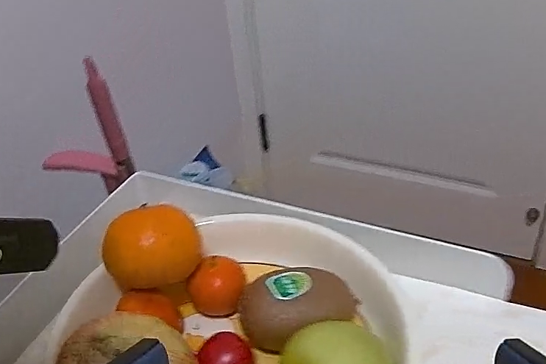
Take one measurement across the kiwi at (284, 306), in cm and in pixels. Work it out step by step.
Physical size ≈ 6.1 cm
Opposite edges: (242, 325), (343, 281)
Size in pixels = sqrt((343 - 242)^2 + (325 - 281)^2) = 110 px
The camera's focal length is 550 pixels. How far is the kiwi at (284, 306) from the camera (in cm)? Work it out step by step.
Distance from the camera = focal length * physical size / size in pixels = 550 * 6.1 / 110 = 30.5 cm
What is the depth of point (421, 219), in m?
1.460
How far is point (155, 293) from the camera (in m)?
0.300
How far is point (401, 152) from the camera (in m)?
1.355
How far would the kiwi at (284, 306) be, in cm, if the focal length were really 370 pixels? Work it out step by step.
Distance from the camera = focal length * physical size / size in pixels = 370 * 6.1 / 110 = 20.5 cm
